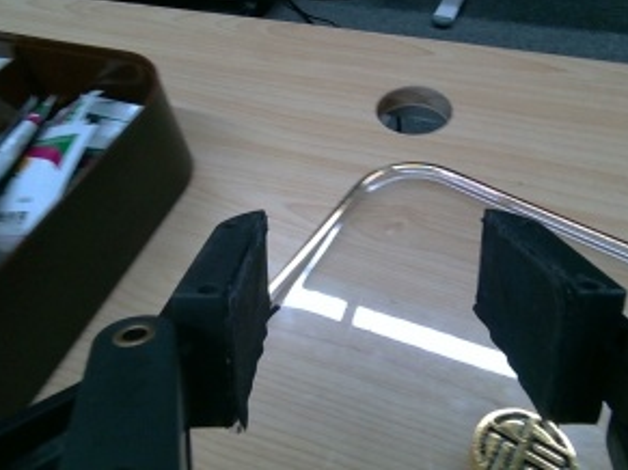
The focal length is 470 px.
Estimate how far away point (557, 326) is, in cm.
7.1
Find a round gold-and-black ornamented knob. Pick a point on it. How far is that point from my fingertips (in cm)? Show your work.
Where the fingertips would meet: pixel (370, 238), depth ≈ 11.2 cm
Round gold-and-black ornamented knob: pixel (521, 443), depth ≈ 16.8 cm
Forward = object depth - fingertip depth = 16.8 - 11.2 = 5.6 cm
Right of the fingertips ≈ 5.9 cm
Down from the fingertips ≈ 7.7 cm
Straight-line distance = √(forward² + right² + down²) = √(5.6² + 5.9² + 7.7²) = 11.2 cm
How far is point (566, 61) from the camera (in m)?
0.33
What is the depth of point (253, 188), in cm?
27.7
